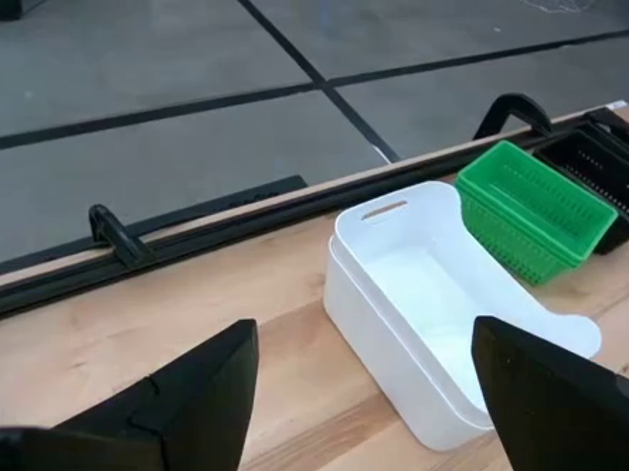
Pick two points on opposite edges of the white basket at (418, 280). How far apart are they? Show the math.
Actual size: about 15.6 cm
Edges: (361, 360), (498, 262)
Apparent size = sqrt((498 - 361)^2 + (360 - 262)^2) = 168 px
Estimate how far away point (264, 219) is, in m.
0.478
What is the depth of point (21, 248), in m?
1.389
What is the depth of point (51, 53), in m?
2.024
